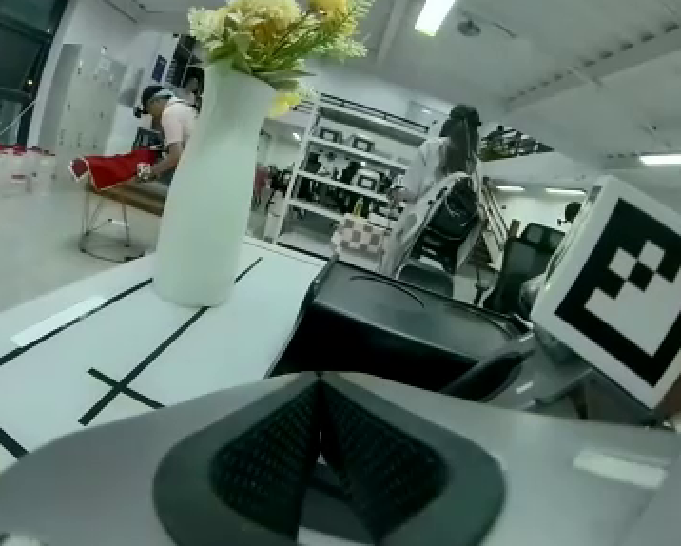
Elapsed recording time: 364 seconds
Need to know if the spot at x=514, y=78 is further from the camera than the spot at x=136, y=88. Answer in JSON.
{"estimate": false}

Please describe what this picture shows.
The picture shows a gripper's view of a workspace with a vase on a white table, a black container and a black-and-white marker nearby, and people and shelving in the background.

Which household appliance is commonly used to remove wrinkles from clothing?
An iron

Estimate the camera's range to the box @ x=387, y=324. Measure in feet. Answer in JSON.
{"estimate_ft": 0.8}

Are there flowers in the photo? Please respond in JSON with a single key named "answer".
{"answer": "yes"}

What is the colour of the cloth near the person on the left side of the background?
The cloth is red.

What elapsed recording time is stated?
364 seconds

